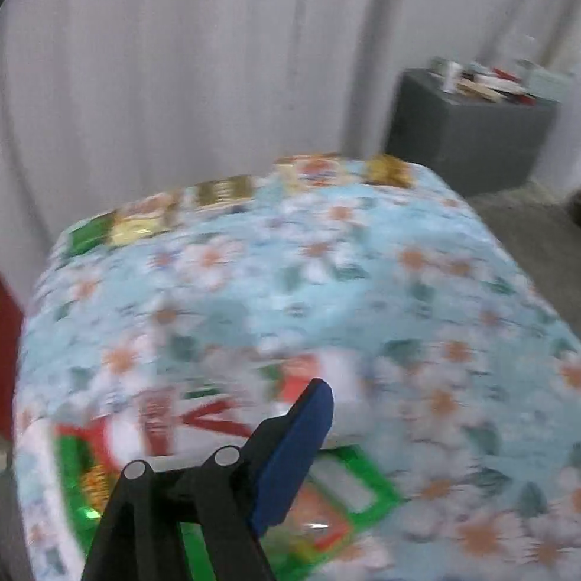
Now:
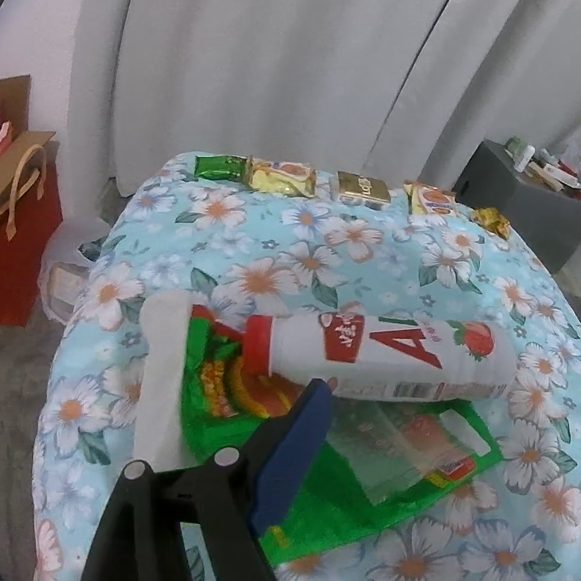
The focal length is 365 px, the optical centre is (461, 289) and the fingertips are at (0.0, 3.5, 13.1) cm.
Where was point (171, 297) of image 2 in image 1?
[36, 429]
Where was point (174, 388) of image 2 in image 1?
[60, 512]
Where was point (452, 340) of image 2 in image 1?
[262, 399]
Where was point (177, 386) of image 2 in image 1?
[60, 508]
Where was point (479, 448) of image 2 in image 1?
[358, 502]
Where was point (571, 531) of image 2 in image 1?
[504, 570]
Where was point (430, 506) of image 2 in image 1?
[309, 578]
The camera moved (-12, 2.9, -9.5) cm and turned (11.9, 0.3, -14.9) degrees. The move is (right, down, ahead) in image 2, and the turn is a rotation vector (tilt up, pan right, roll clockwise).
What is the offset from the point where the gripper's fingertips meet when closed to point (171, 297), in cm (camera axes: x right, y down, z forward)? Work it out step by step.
Same point in image 1: (36, 429)
Lens distortion: too large to triangulate
Estimated depth ~ 16.9 cm
Right of the camera ~ -17.6 cm
Down from the camera ~ 0.4 cm
From the fingertips = (right, down, depth) - fingertips = (-17.6, 0.4, 16.9) - (0.0, 3.5, 13.1) = (-17.6, -3.1, 3.8) cm
Would the fingertips close on that exact spot? no
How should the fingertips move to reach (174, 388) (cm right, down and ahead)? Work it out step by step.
Same point in image 1: (60, 512)
Lens distortion: too large to triangulate
Estimated depth ~ 14.4 cm
Right of the camera ~ -15.4 cm
Down from the camera ~ 5.3 cm
From the fingertips = (right, down, depth) - fingertips = (-15.4, 5.3, 14.4) - (0.0, 3.5, 13.1) = (-15.4, 1.8, 1.3) cm
Would the fingertips close on that exact spot? no
